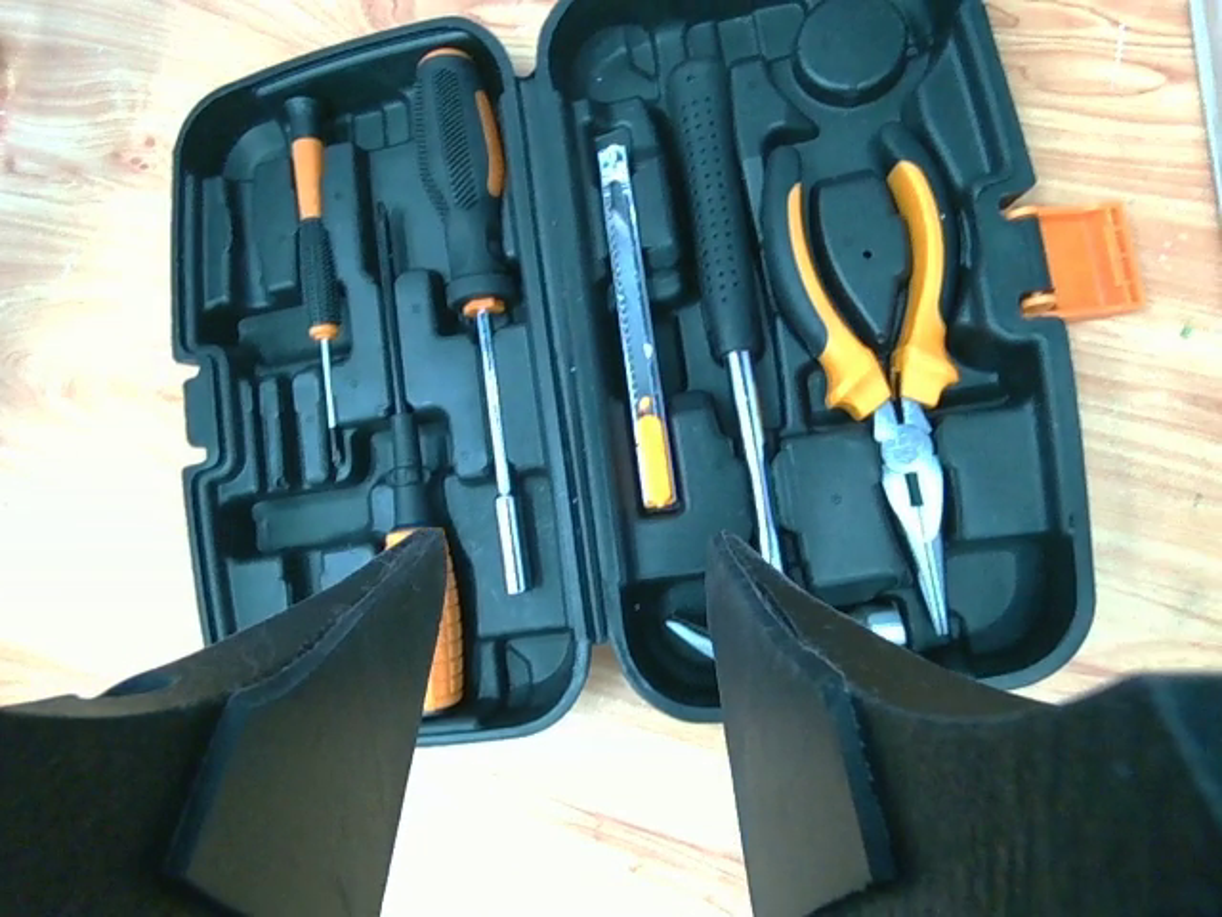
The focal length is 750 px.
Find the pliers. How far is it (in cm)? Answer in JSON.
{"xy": [923, 371], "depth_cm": 22.9}
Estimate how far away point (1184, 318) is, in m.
0.239
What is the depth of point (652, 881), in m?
0.260
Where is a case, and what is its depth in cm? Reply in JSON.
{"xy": [860, 85], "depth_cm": 24.8}
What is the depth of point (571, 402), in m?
0.248
